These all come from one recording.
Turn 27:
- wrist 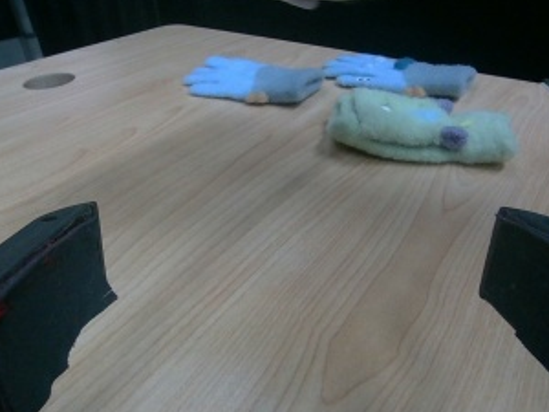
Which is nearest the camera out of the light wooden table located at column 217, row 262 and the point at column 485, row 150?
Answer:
The light wooden table located at column 217, row 262, I think.
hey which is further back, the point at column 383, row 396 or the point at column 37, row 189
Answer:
The point at column 37, row 189 is the farther one.
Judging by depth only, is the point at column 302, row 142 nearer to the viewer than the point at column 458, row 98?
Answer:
Yep.
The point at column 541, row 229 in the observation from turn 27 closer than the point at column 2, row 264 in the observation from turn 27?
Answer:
Nope.
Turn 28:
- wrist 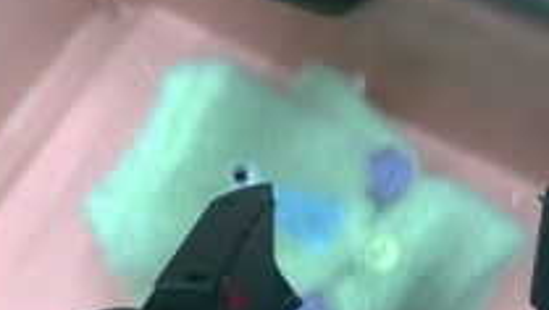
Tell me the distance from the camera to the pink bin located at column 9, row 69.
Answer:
Looks like 0.242 meters.
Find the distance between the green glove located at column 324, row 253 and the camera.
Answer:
I'd say 0.156 meters.
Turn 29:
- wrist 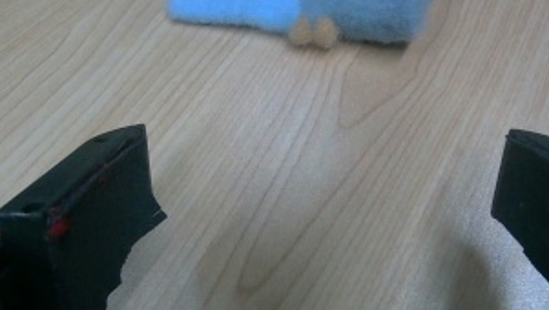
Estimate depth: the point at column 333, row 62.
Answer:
Around 0.144 meters.
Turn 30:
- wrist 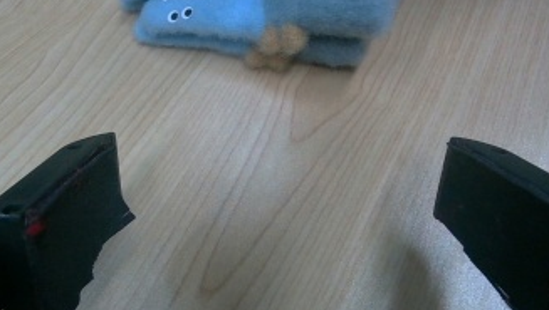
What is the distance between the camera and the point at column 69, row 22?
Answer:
The camera is 0.178 meters from the point at column 69, row 22.
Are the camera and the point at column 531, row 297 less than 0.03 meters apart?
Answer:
Nope.
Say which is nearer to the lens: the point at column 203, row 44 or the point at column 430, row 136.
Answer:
The point at column 430, row 136 is closest.
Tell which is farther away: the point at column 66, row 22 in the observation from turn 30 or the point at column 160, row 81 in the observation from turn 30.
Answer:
The point at column 66, row 22 in the observation from turn 30 is further.
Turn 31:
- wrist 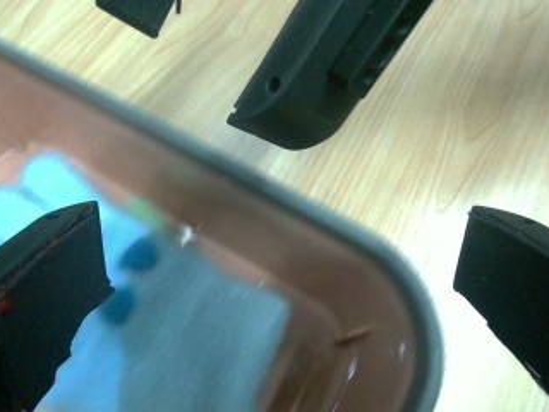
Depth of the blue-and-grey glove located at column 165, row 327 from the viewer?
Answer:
The depth is 0.116 meters.
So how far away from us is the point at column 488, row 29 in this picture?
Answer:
Approximately 0.291 meters.
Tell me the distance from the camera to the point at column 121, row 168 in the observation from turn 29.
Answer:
0.080 meters, roughly.
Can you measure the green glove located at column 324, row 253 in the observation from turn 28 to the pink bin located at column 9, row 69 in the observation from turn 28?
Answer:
Around 0.155 meters.
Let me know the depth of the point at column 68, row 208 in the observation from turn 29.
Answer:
The depth is 0.065 meters.
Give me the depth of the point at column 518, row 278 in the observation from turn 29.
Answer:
Estimated at 0.101 meters.
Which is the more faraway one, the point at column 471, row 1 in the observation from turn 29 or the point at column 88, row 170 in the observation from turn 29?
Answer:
My answer is the point at column 471, row 1 in the observation from turn 29.
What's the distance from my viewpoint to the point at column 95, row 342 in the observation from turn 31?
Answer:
About 0.115 meters from the camera.
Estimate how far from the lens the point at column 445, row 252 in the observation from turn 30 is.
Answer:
That's 0.111 meters.
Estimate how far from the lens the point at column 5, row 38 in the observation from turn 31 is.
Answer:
About 0.279 meters.
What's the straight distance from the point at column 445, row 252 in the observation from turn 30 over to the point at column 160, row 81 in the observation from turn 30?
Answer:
About 0.123 meters, straight-line.
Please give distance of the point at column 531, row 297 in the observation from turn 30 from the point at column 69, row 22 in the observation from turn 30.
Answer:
~0.209 meters
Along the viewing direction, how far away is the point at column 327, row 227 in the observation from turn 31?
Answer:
I'd say 0.129 meters.
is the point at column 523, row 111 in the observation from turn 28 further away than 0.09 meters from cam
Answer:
Yep.
